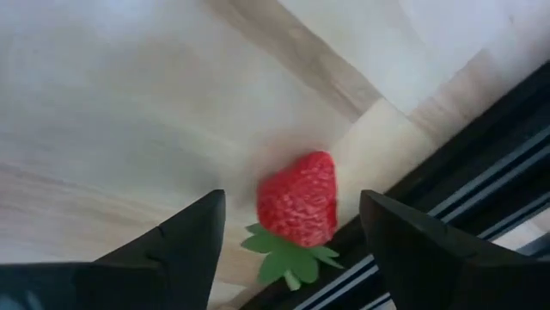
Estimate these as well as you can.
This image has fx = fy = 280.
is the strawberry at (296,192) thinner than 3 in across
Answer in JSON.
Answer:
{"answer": true}
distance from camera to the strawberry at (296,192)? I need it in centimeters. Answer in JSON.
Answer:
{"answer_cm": 9.5}
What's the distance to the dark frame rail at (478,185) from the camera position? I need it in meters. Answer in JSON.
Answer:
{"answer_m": 0.121}
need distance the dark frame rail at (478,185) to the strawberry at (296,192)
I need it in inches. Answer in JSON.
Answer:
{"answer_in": 3.3}
